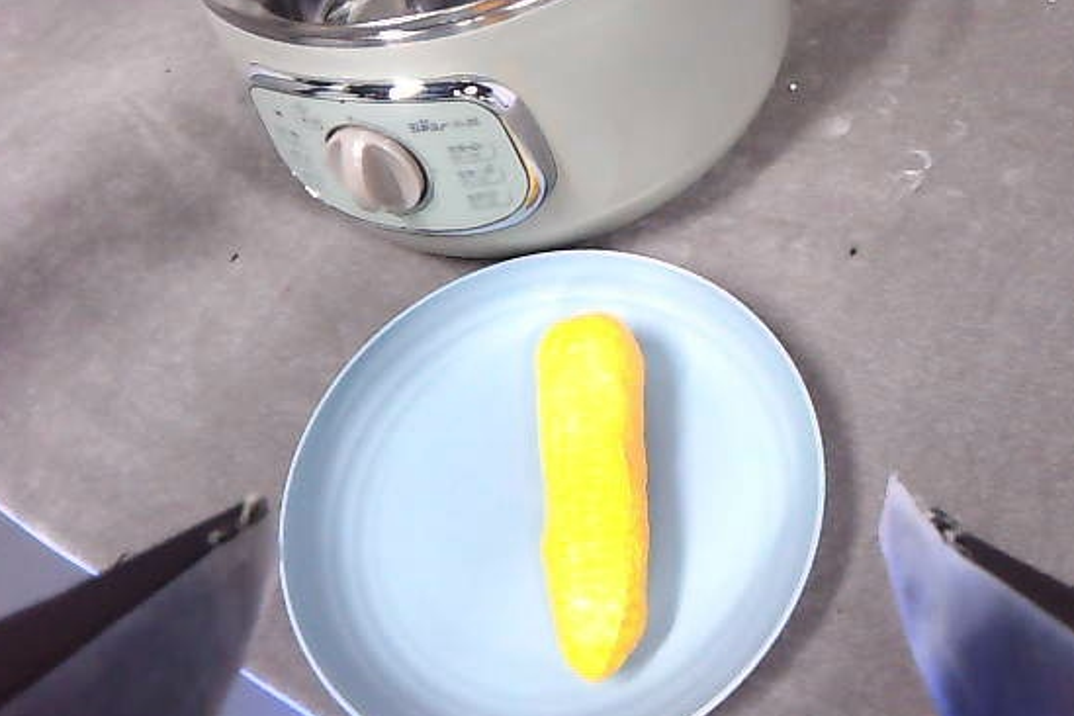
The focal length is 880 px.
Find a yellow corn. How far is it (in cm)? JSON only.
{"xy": [591, 364], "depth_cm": 31.9}
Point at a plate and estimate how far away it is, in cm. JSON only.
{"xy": [411, 495], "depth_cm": 34.7}
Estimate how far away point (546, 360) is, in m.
0.328
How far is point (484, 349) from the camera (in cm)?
37.6
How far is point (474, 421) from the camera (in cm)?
35.9
